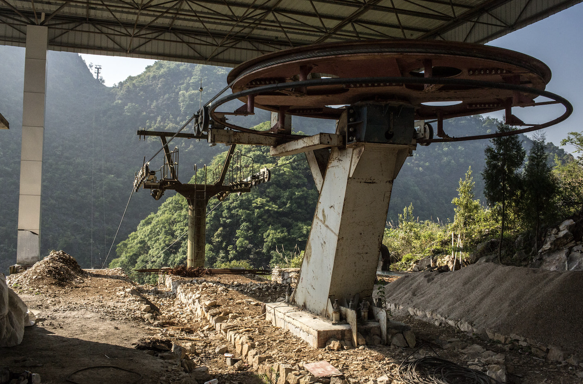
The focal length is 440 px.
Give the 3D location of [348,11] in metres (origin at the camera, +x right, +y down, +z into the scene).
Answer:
(1.77, -5.60, 13.60)

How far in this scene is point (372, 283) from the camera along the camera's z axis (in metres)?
6.34

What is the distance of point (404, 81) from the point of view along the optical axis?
152 inches

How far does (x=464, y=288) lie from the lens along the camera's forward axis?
7960 millimetres

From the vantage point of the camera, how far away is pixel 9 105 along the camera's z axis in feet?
197

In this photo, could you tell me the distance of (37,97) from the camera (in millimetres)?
14189

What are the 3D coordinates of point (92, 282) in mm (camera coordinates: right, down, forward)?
(-5235, 2367, 11491)

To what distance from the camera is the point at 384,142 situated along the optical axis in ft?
18.6

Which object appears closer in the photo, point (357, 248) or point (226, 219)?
point (357, 248)

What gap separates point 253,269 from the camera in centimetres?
1528

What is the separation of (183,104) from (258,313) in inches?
2784

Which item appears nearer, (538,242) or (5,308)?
(5,308)

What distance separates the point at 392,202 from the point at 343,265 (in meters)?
46.0

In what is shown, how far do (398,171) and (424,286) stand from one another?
4009 mm

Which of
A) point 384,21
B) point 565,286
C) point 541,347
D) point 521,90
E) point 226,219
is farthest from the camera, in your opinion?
point 226,219

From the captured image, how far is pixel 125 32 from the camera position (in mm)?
14808

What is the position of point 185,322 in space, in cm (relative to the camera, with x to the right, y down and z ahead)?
(-201, 248, 829)

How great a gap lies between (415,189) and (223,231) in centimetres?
2738

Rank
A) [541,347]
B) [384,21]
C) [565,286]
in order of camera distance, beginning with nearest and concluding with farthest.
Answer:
[541,347]
[565,286]
[384,21]

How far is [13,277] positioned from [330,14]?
11.6m

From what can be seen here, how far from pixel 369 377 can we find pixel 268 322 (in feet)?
8.24

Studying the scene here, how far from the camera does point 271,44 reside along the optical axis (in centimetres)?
1589

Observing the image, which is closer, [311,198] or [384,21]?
[384,21]
